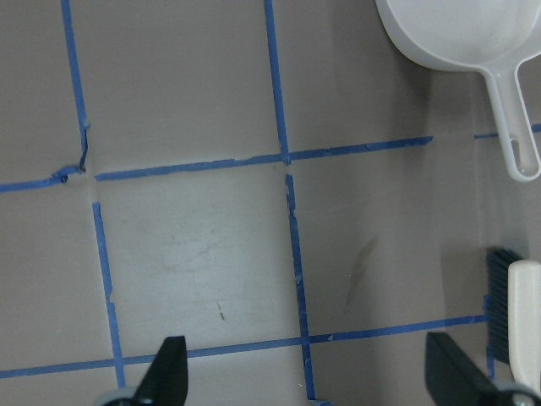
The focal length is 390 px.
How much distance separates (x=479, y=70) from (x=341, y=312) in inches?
12.80

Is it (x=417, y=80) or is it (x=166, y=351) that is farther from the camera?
(x=417, y=80)

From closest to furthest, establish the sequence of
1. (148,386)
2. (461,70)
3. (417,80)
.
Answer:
1. (148,386)
2. (461,70)
3. (417,80)

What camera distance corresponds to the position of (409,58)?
473mm

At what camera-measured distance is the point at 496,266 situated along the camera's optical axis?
49.4cm

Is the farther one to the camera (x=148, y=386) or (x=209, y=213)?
(x=209, y=213)

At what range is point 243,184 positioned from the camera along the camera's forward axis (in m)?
0.488

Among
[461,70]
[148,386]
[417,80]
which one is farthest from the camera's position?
[417,80]

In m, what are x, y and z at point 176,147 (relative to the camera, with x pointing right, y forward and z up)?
(-0.119, 0.482, 0.070)

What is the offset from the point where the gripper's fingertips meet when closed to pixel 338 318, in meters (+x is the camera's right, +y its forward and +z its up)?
(0.072, 0.346, -0.090)

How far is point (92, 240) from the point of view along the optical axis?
0.489 metres

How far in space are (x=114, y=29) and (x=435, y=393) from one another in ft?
1.626

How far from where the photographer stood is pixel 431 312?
20.00 inches

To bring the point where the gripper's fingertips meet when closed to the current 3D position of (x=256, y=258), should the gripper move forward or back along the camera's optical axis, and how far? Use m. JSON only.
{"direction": "forward", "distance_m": 0.336}

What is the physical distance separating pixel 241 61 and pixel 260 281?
0.273m

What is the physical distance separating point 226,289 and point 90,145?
0.804ft

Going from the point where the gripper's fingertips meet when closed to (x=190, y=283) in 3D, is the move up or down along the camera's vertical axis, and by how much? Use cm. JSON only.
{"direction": "down", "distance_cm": 4.3}

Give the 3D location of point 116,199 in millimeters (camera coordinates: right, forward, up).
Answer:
(-194, 485, 7)

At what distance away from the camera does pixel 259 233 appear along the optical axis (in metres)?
0.494

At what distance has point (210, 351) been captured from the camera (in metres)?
0.506

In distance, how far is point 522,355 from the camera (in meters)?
0.462

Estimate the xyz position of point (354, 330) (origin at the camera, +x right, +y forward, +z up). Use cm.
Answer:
(10.6, 50.8, -16.3)

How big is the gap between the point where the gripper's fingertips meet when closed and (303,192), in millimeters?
339

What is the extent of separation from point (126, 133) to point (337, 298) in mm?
335

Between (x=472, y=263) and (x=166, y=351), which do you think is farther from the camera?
(x=472, y=263)

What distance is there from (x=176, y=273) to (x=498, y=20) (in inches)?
19.86

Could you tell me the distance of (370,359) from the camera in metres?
0.512
